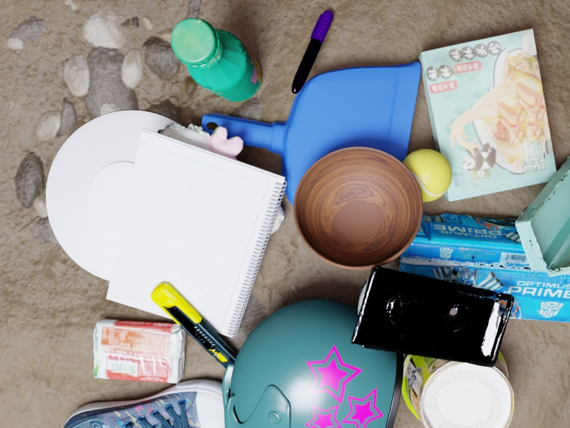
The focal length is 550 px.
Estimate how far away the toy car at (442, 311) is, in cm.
65.0
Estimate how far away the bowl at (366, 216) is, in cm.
65.7
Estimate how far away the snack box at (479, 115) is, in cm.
71.3
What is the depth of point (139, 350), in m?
0.721
